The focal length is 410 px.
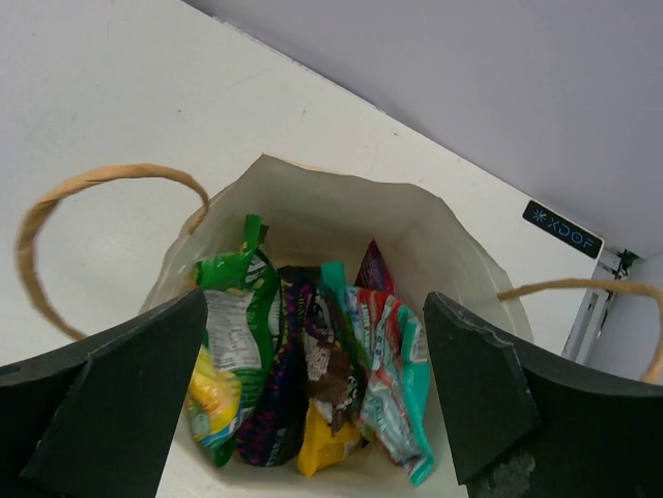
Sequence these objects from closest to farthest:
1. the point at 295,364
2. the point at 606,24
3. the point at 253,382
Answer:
1. the point at 253,382
2. the point at 295,364
3. the point at 606,24

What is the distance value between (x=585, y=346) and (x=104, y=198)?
64.4 cm

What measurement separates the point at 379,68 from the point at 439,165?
0.507ft

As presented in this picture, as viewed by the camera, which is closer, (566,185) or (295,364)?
(295,364)

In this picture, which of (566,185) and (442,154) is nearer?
(566,185)

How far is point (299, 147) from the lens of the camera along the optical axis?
0.561 m

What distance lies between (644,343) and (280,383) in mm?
420

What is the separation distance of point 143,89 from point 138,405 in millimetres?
594

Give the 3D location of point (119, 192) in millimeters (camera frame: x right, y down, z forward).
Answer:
(-272, -80, 516)

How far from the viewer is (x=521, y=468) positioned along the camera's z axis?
2.97 inches

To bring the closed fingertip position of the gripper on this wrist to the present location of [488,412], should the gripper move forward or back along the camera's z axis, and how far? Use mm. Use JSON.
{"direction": "back", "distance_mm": 59}

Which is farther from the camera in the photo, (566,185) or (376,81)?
(376,81)

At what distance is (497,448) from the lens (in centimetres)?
8.6

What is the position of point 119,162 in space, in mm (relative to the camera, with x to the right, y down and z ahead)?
(-280, -122, 531)

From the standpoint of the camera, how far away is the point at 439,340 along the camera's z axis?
0.130 meters

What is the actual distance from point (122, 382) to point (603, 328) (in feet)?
1.961

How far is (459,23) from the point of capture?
432 millimetres

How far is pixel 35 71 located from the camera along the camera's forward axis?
0.572 metres

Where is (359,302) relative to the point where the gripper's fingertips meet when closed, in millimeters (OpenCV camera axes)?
(26, 16, 132)

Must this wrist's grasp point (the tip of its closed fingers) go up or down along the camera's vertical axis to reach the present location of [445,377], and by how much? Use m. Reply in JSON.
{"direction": "down", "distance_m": 0.021}

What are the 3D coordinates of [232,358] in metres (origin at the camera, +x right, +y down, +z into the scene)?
(-0.063, 0.065, 0.255)

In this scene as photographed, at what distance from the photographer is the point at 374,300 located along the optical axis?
0.273 metres

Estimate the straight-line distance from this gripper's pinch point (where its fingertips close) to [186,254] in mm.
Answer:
110

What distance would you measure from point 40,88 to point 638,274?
0.856 m

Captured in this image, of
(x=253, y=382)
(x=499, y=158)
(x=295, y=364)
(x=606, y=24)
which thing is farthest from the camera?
(x=499, y=158)

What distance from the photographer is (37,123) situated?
21.33 inches

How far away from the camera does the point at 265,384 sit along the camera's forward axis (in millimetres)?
289
